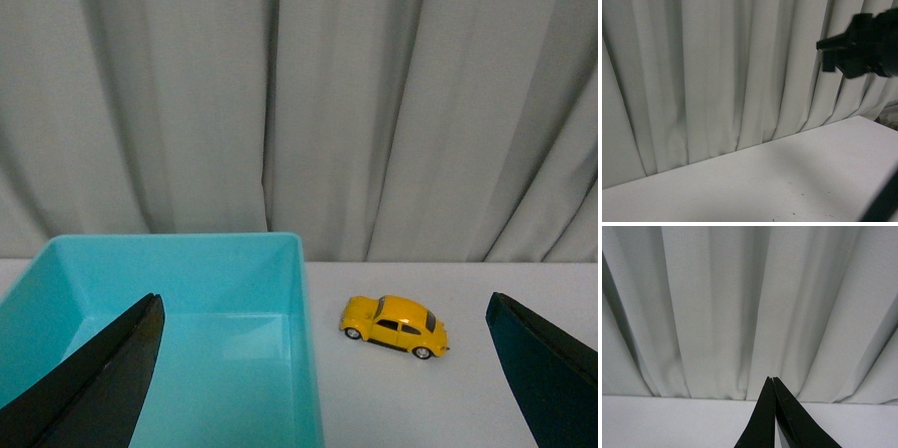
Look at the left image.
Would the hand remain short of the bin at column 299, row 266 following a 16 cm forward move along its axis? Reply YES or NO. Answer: YES.
